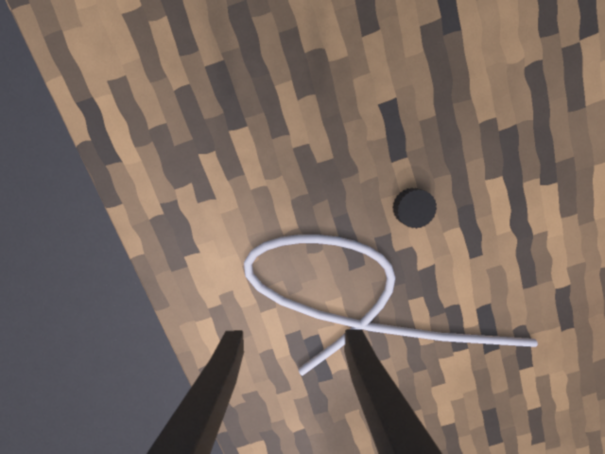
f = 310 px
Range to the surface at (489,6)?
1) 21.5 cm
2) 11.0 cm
1
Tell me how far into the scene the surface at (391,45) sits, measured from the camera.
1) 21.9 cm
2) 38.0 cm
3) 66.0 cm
1
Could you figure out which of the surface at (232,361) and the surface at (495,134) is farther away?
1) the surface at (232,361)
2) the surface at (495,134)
2
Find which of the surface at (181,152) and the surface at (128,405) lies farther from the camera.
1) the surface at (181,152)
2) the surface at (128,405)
2
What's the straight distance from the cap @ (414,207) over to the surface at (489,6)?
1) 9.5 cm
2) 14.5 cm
2
